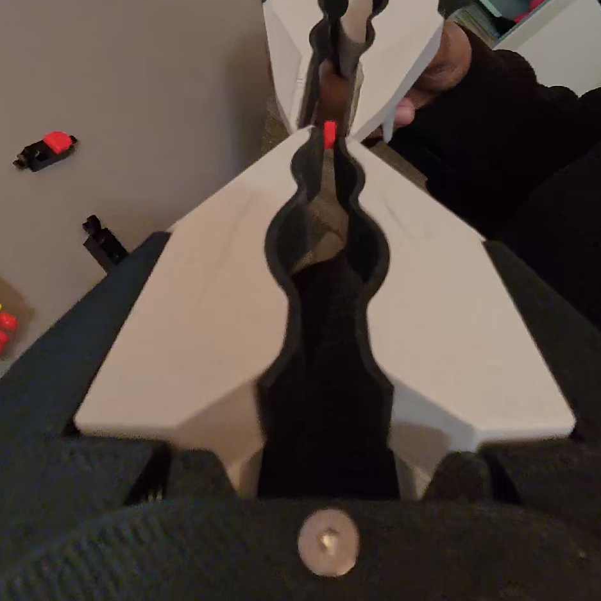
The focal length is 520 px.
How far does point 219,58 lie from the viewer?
0.31m

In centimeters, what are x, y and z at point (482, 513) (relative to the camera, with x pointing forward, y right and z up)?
(5.7, 1.9, -2.0)

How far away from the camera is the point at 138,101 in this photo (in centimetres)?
24.6

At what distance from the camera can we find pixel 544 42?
2.53 meters

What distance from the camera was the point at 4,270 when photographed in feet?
0.57

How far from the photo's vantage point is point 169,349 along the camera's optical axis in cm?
7.9

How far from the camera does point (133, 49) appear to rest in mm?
259

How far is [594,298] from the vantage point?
7.73 inches

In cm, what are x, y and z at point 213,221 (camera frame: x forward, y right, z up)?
(9.9, -1.6, 1.6)

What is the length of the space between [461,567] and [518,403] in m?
0.02

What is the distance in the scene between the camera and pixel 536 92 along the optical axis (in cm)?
32.7

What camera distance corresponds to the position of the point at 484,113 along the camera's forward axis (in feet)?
1.05

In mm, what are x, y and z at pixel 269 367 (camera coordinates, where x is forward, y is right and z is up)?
(76, -4, -8)
